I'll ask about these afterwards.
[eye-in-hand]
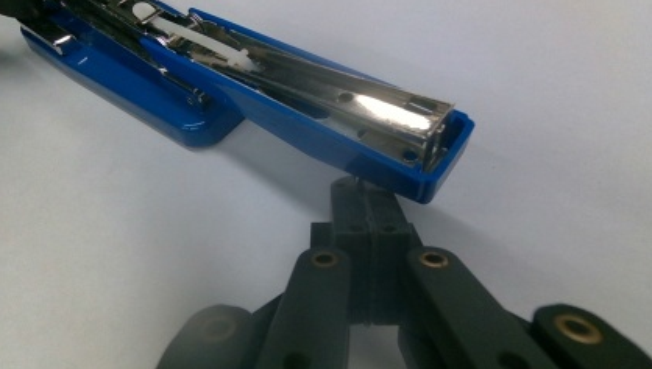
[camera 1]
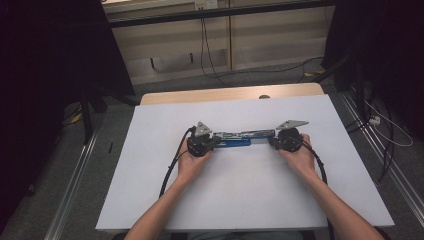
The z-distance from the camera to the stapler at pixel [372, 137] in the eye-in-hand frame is 0.09 m.
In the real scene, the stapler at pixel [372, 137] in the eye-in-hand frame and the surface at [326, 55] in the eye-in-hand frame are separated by 0.09 m, point to point.
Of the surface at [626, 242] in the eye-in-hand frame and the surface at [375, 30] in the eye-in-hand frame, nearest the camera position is the surface at [626, 242] in the eye-in-hand frame.
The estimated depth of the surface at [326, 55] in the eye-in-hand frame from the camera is 0.16 m.
